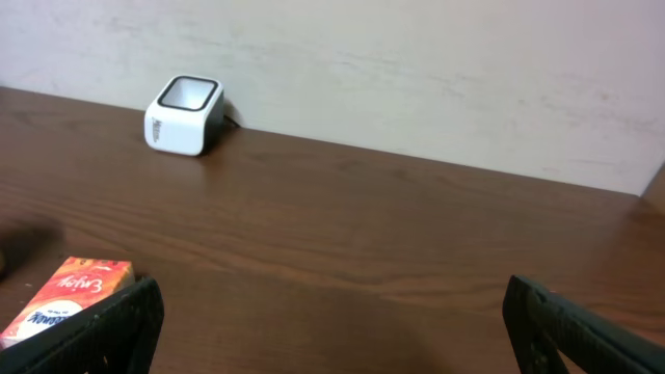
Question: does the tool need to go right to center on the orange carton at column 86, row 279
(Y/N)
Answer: N

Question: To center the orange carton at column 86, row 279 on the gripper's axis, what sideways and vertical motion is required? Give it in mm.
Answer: Go 181 millimetres to the left and 96 millimetres down.

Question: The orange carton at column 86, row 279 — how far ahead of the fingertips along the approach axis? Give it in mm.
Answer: Still 124 millimetres.

